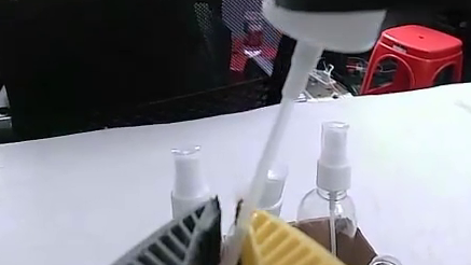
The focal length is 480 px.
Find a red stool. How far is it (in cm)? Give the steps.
Pixel: (412, 58)
Edges: (369, 59), (462, 59)
Size in pixels = 462 − 369 = 93 px
Actual size ≈ 33.1 cm
Depth = focal length × actual size / size in pixels = 480 × 33.1 / 93 = 170.8 cm
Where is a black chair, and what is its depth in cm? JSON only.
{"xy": [96, 21], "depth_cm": 63.5}
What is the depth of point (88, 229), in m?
0.423
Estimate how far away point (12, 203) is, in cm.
44.7
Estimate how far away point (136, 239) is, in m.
0.416
